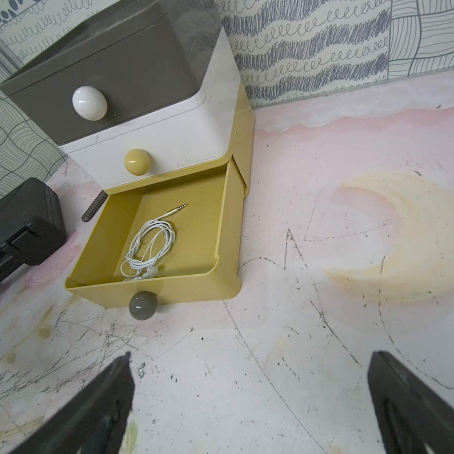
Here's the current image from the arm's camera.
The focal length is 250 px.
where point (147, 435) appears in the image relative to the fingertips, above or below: below
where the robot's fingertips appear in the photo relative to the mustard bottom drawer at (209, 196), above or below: below
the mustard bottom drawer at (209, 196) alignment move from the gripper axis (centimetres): 6.3 left, 4.9 down
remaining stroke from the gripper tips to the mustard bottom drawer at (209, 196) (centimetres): 29.2
